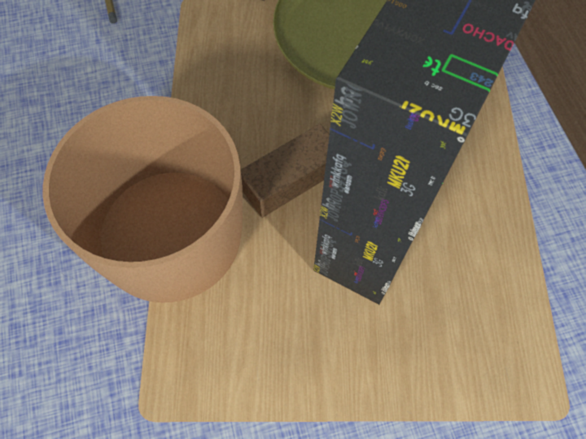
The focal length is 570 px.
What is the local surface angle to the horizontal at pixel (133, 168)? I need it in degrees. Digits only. 84
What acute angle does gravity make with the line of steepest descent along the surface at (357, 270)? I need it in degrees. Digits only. 0
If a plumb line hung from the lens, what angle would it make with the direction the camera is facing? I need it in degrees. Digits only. 25
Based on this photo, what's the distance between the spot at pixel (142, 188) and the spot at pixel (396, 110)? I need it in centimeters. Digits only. 32
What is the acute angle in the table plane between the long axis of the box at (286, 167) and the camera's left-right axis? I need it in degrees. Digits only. 34
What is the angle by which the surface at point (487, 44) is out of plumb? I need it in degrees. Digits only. 90
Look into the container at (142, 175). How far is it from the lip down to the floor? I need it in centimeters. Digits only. 10
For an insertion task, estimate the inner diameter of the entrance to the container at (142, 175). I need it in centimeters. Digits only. 13
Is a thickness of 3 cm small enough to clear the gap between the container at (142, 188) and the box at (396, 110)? Yes
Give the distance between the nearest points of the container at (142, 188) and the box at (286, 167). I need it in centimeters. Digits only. 1
